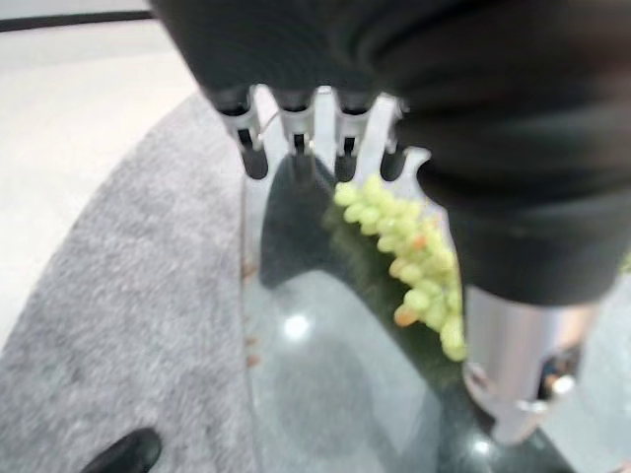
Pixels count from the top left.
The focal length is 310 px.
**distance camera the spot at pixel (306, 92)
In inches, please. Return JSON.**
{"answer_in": 3.3}

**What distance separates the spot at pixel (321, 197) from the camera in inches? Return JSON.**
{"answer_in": 15.5}

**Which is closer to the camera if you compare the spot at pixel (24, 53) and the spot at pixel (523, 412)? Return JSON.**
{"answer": "spot at pixel (523, 412)"}

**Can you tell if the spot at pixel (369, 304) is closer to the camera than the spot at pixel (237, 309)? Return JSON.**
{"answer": true}

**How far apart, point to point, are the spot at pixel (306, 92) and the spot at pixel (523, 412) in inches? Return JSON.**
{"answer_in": 4.7}

